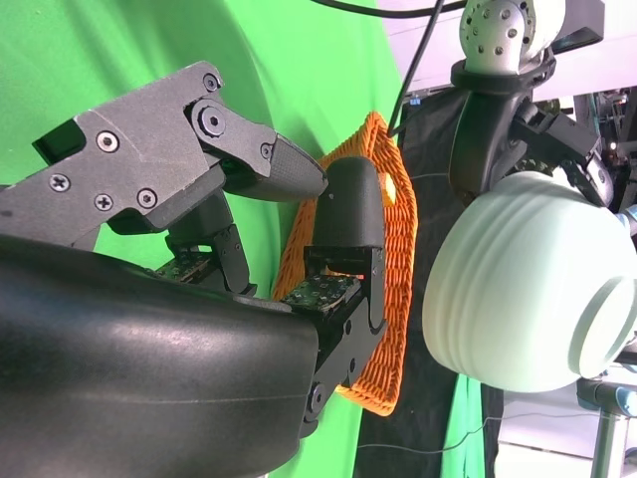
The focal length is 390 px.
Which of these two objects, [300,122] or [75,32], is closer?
[75,32]

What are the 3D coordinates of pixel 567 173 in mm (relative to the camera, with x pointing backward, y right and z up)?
(-298, 191, 50)

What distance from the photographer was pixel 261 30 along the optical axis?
36.5 centimetres

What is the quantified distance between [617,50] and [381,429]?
8.339 ft

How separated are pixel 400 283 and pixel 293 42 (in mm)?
305

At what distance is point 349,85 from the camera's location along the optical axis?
547 millimetres

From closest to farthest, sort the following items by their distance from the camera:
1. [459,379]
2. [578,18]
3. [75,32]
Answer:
[75,32] → [578,18] → [459,379]

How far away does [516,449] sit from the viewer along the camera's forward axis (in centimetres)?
159.0

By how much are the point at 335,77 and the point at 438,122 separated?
780 mm

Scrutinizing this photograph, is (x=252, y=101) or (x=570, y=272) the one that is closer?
(x=570, y=272)

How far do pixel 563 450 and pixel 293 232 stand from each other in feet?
5.67

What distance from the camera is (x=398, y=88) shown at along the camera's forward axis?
76.5cm

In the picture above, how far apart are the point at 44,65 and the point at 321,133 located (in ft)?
1.01

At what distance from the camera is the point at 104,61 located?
0.22m

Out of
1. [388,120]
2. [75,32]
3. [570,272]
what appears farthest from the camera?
[388,120]

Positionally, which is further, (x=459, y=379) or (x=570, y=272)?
(x=459, y=379)

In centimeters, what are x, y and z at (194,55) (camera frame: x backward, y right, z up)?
(-28.6, -9.5, 13.6)

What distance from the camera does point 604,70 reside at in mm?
2296

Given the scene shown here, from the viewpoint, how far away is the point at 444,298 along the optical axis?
12.00 inches

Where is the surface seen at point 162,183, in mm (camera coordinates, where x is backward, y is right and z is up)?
(-94, -39, 13)

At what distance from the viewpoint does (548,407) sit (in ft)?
4.79

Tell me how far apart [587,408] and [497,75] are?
135.5 cm

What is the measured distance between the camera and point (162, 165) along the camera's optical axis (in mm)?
94
